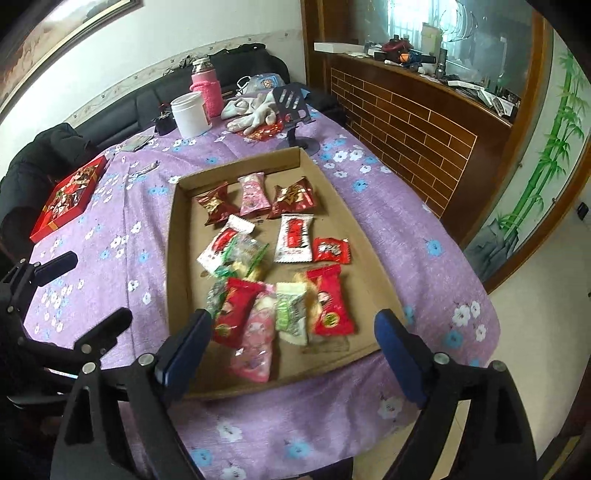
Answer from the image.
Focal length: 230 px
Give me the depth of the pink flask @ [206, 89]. 18.5 in.
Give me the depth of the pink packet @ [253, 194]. 11.8 in.
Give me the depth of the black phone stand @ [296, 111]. 13.5 in.
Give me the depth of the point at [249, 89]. 42.2 in.
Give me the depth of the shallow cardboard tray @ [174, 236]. 10.2 in.
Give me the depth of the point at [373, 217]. 11.2 in.
